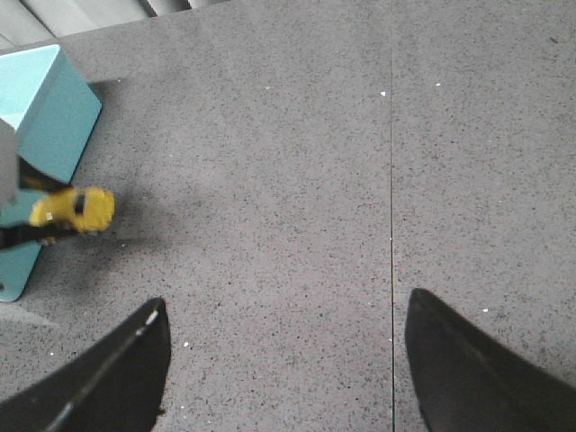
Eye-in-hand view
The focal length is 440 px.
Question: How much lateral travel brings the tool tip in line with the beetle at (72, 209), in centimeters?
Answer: 21.9 cm to the left to line up with the beetle at (72, 209).

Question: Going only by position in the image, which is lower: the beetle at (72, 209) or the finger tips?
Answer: In the image, the finger tips appear lower than the beetle at (72, 209).

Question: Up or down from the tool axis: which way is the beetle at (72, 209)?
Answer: In the end effector's frame, pointing straight at the beetle at (72, 209) requires the gripper to move down.

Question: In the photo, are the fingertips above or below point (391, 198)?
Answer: In the photo, the fingertips are below point (391, 198).

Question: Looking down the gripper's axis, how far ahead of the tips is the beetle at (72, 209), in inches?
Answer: That'd be 12.5 in.

